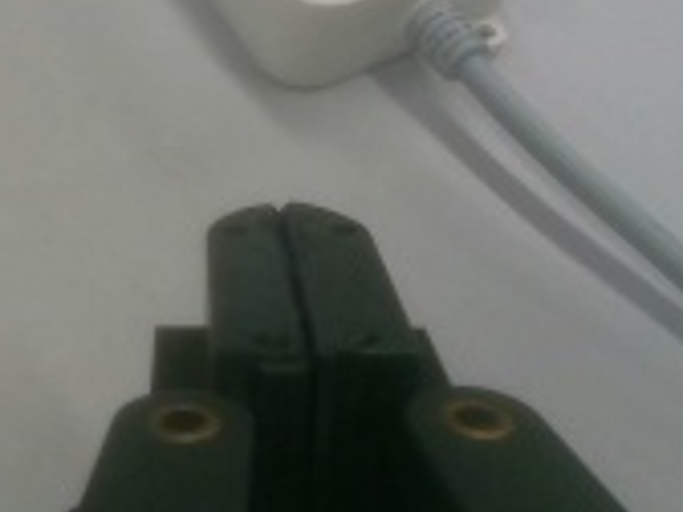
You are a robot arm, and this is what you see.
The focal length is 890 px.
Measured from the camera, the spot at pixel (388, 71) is 21.8 cm away.
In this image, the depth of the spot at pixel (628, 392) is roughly 19.1 cm.
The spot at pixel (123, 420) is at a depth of 7.2 cm.
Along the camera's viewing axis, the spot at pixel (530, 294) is 19.7 cm out.
